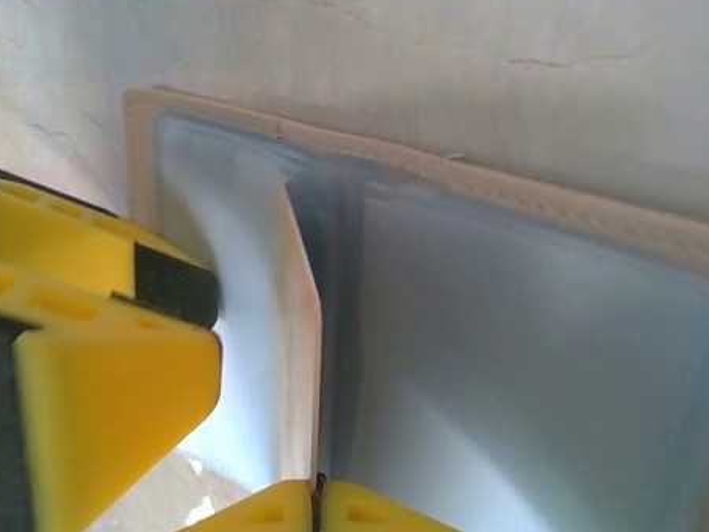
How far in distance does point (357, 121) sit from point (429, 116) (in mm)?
16

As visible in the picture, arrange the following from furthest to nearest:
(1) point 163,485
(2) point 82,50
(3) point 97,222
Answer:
(1) point 163,485 > (2) point 82,50 > (3) point 97,222

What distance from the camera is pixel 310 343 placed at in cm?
12.5

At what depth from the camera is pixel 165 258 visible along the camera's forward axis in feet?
0.472

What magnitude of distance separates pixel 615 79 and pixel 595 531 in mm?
70

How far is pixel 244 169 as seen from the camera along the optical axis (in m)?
0.133

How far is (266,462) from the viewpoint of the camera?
0.517 ft

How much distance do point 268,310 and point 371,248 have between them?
0.036 m

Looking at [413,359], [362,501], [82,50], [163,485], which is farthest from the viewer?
[163,485]

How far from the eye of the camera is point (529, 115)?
93 mm

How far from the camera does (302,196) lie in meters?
0.123

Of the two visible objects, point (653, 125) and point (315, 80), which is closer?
point (653, 125)

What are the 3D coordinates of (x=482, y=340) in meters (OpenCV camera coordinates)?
(0.021, 0.013, 0.105)

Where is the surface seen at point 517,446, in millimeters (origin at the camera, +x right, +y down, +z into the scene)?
(28, 31, 106)

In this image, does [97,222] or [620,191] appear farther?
[97,222]

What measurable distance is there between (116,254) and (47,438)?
2.59 inches

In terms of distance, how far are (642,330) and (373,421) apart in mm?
56

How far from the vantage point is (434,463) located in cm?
11.8

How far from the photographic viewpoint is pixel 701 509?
0.090 meters

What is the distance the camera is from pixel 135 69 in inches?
6.25

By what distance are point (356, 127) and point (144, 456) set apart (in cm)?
6.9

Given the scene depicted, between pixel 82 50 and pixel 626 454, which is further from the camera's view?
pixel 82 50

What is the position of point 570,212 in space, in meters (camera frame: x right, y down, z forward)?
(0.031, -0.008, 0.092)
